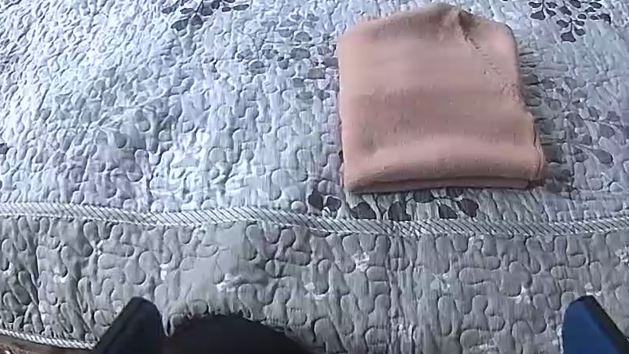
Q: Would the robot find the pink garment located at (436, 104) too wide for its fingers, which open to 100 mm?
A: yes
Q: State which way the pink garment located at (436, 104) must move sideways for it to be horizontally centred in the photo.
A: left
